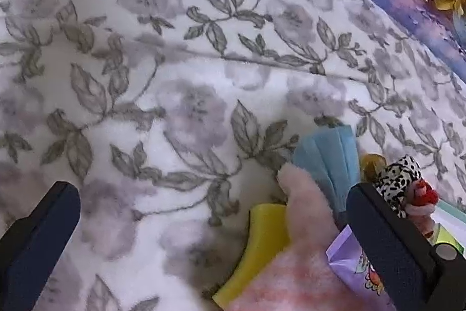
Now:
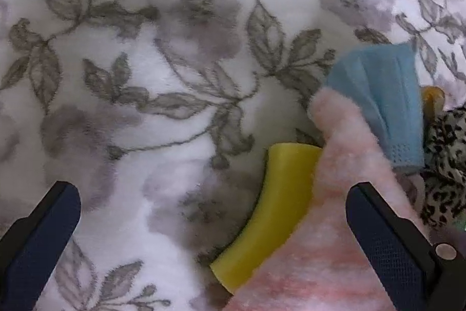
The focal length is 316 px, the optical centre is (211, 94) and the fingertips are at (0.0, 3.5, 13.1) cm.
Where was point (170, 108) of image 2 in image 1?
[177, 183]
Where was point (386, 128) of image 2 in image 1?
[333, 186]
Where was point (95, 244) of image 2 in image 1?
[121, 285]
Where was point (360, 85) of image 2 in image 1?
[314, 157]
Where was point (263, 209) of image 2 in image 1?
[249, 251]
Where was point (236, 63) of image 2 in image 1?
[224, 149]
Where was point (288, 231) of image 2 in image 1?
[267, 260]
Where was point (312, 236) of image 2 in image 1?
[283, 259]
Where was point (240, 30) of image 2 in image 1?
[226, 123]
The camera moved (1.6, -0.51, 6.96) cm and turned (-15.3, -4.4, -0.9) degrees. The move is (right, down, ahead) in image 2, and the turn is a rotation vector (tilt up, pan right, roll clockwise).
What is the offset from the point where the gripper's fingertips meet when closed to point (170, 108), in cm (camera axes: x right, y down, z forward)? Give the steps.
Match in image 1: (177, 183)
Lens distortion: small
Without the rotation = (177, 183) rotated by (15.3, 4.4, 0.9) degrees = (202, 96)
Shift in x = 202 - 170 = 32 px
Pixels from centre = 202 - 211 = -9 px
Depth = (focal length * move right - pixels from centre * move ahead) / shift = (316 * 1.6 - (-9) * 6.96) / 32 = (505.6 - (-62.64)) / 32 = 568.24 / 32 = 17.8 cm
Right of the camera = (x - centre x) * depth / focal length = (170 - 211) * 17.8 / 316 = -2.3 cm
Down from the camera = (y - centre y) * depth / focal length = (108 - 94) * 17.8 / 316 = 0.8 cm
From the fingertips = (right, down, depth) - fingertips = (-2.3, 0.8, 17.8) - (0.0, 3.5, 13.1) = (-2.3, -2.7, 4.7) cm
If I closed now, would that point be between the fingertips? no
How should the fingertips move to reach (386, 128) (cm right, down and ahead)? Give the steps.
Match in image 1: (333, 186)
Lens distortion: too large to triangulate
Depth by eye ≈ 13.8 cm
Right of the camera ≈ 8.6 cm
Down from the camera ≈ 1.7 cm
From the fingertips = (right, down, depth) - fingertips = (8.6, 1.7, 13.8) - (0.0, 3.5, 13.1) = (8.6, -1.8, 0.7) cm
If I closed now, would that point be between the fingertips? no
